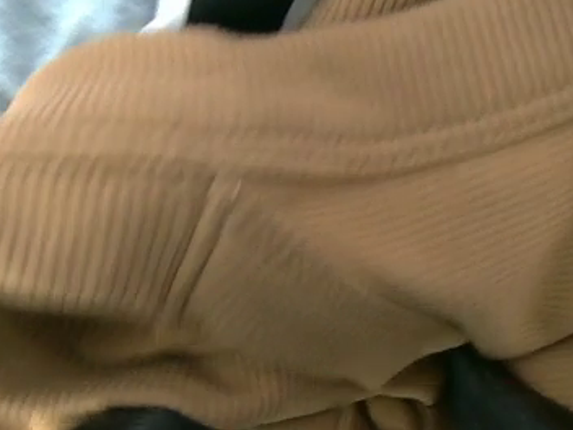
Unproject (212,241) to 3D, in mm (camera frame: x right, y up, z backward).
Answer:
(-12, -4, -104)

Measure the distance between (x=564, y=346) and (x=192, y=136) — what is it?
0.074m

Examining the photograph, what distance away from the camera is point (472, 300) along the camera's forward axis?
0.106 metres

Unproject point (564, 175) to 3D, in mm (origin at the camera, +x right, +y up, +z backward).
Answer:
(47, 7, -104)

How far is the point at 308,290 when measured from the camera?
10.7cm

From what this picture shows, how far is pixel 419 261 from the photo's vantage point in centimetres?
10.5

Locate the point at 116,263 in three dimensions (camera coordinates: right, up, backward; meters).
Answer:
(-0.027, -0.008, -0.104)

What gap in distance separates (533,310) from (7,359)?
0.306 ft

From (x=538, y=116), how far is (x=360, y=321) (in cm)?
4.5

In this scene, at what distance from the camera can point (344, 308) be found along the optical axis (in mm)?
108

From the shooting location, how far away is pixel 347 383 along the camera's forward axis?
0.374ft

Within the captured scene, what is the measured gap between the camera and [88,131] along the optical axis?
0.107m

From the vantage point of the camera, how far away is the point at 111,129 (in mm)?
106

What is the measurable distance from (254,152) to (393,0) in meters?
0.048

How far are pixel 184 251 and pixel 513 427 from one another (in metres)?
0.059

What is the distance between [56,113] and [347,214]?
2.00 inches

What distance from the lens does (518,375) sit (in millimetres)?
111

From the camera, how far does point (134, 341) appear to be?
0.112 m
